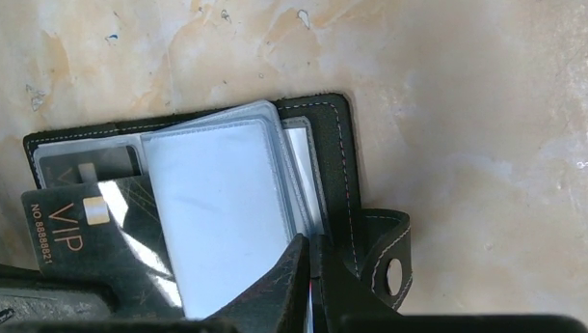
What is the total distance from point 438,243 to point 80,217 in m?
0.14

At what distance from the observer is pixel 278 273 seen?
0.338 ft

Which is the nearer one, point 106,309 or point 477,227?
point 477,227

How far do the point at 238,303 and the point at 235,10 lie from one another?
0.11m

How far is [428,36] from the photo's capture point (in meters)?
0.12

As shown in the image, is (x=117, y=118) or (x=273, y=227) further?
(x=117, y=118)

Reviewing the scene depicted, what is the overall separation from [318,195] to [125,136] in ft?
0.28

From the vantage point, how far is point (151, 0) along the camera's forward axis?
164mm

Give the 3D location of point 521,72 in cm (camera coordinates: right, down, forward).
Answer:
(6.6, -2.7, 11.7)

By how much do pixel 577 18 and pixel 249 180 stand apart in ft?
0.37

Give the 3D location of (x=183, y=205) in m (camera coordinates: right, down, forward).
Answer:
(-0.043, 0.015, 0.166)

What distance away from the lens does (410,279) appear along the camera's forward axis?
0.466 ft

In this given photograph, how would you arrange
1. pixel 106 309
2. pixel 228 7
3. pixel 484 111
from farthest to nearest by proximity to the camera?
pixel 106 309, pixel 228 7, pixel 484 111

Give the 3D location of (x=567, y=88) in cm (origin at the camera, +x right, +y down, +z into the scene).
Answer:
(7.7, -2.2, 11.3)

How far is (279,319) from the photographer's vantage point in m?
0.07

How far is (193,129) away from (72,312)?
9.0 centimetres

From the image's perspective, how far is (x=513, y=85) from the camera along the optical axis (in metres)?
0.12

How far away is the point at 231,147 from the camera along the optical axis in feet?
0.50

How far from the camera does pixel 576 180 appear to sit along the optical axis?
0.12 m

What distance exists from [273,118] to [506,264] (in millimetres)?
92

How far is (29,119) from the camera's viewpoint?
207 millimetres

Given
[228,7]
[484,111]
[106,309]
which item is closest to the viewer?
[484,111]

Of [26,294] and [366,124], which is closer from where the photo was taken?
[366,124]
